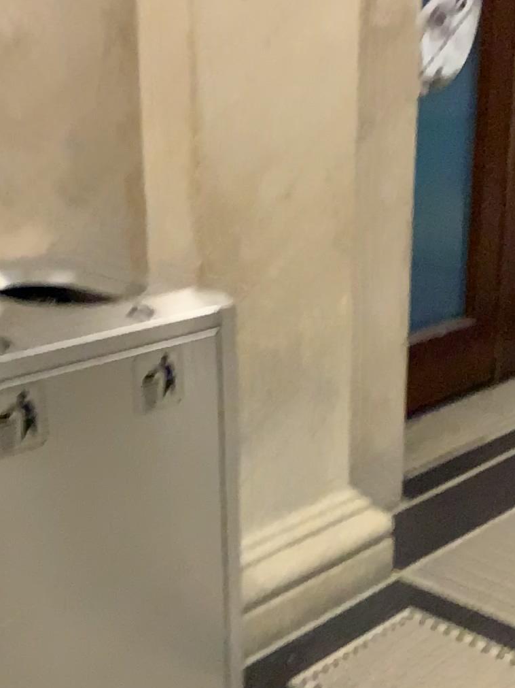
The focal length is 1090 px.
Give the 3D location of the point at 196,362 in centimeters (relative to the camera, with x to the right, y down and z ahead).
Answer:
(-10, 3, 188)

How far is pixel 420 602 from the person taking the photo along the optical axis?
9.53 ft

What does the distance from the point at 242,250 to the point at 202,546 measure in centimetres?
78

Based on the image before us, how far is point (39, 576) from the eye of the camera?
172 cm

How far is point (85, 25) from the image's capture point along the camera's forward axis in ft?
7.56

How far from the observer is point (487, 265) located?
458 centimetres

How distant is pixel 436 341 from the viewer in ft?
14.7

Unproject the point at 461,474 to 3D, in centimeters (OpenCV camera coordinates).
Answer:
(71, 45, 375)

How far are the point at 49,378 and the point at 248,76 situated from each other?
103 centimetres

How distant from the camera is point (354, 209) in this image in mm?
3070

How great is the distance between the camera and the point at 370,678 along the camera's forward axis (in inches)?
100

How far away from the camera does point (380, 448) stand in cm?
339

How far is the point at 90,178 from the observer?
238 centimetres

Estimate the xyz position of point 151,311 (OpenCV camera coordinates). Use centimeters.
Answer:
(-18, -6, 188)
